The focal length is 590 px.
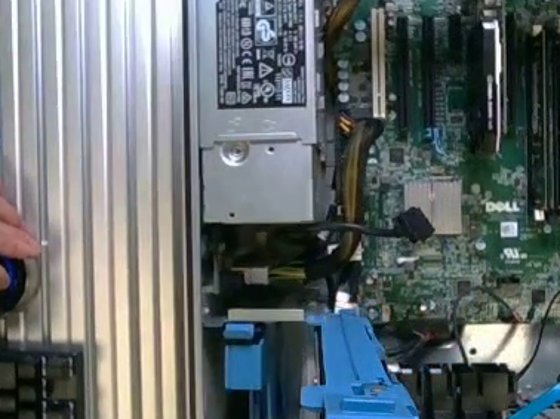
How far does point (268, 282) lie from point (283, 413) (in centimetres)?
9.1

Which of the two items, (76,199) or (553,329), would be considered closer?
(553,329)

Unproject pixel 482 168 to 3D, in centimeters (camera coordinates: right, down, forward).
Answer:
(16.2, -3.3, 46.2)

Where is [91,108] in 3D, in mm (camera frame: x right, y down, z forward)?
(-166, -89, 524)

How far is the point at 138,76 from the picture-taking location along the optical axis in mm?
520

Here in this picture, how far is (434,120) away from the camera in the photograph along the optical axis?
0.458 metres

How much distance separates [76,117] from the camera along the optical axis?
0.525 meters

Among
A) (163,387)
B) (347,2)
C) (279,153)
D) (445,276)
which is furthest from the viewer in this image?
(163,387)

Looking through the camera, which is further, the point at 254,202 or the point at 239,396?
the point at 239,396

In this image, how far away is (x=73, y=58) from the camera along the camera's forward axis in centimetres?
52.6

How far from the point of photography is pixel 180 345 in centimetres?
50.9

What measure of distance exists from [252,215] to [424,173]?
19.1 cm

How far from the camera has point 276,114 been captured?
33.1 cm

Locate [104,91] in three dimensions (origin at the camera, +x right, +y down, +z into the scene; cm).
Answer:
(-15.4, -10.4, 52.3)

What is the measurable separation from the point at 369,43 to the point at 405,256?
17.4 centimetres

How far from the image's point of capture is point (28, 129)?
52.9 cm

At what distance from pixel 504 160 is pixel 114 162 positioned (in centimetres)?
33.0

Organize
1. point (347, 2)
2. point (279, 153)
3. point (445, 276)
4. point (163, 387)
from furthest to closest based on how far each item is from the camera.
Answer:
point (163, 387)
point (445, 276)
point (347, 2)
point (279, 153)

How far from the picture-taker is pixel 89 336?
522 mm

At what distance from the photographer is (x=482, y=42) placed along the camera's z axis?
39.5 cm

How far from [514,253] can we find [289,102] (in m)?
0.242

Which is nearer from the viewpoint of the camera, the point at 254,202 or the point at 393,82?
the point at 254,202

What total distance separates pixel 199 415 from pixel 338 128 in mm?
252
